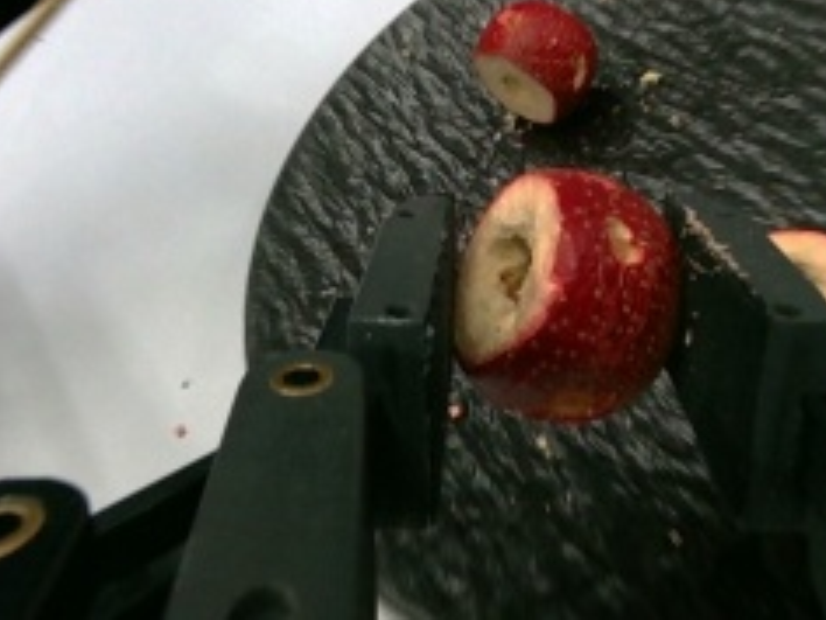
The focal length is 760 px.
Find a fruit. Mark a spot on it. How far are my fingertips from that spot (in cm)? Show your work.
Where the fingertips would meet: at (559, 243), depth ≈ 11.2 cm
Fruit: at (568, 264), depth ≈ 8.5 cm
Forward = object depth - fingertip depth = 8.5 - 11.2 = -2.7 cm
Right of the fingertips ≈ -0.1 cm
Down from the fingertips ≈ 0.1 cm
Total distance = √(forward² + right² + down²) = √((-2.7)² + (-0.1)² + 0.1²) = 2.7 cm
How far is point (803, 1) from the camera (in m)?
0.189
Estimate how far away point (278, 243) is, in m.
0.198
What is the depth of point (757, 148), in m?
0.171
